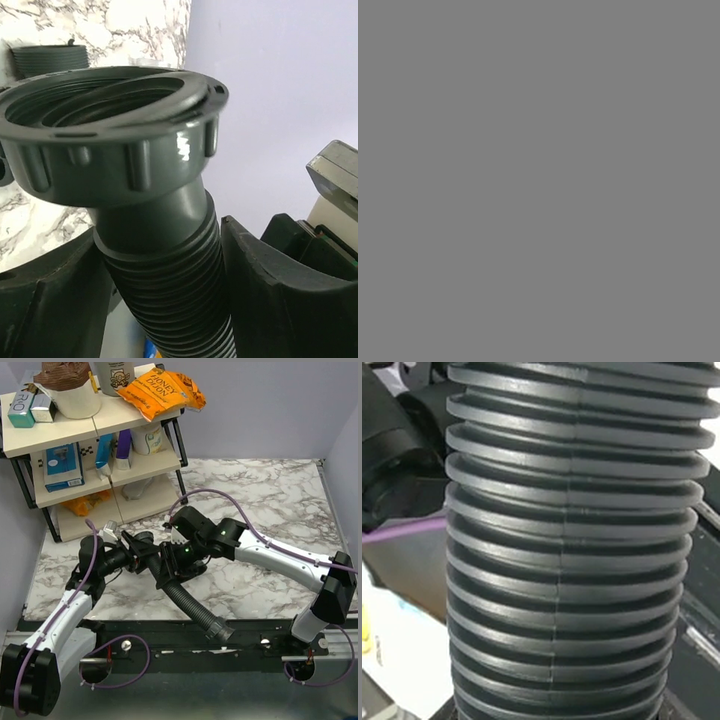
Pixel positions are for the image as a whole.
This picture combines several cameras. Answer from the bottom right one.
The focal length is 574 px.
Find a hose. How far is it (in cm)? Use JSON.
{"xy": [565, 566], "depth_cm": 8.9}
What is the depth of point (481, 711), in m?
0.104
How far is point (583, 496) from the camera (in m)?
0.086
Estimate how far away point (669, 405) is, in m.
0.085
